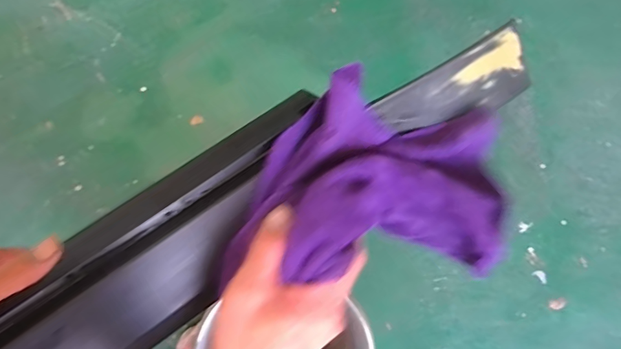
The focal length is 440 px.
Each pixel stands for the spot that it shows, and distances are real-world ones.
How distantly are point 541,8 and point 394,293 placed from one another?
32.14 inches

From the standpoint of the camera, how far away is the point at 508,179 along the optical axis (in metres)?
1.063

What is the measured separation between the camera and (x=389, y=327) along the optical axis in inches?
40.63

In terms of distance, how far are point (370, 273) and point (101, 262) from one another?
812mm

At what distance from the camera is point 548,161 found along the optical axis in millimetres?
1081

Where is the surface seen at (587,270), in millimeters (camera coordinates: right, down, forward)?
(650, 226, 1044)

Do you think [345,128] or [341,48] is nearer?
[345,128]

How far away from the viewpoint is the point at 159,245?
33.1cm

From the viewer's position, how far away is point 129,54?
3.506ft

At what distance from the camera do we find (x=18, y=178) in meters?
1.028

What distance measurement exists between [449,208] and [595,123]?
3.174ft

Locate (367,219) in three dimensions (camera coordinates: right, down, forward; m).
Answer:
(0.039, 0.031, 0.309)

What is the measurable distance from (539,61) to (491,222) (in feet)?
3.107

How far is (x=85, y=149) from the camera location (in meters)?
1.038

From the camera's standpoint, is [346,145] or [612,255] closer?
[346,145]

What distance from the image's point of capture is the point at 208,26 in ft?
3.575

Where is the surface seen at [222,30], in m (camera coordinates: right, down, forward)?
(-0.216, -0.353, 1.089)

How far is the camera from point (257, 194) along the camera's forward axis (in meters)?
0.343

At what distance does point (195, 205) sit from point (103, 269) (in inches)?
3.19

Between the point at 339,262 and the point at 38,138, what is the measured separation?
39.42 inches
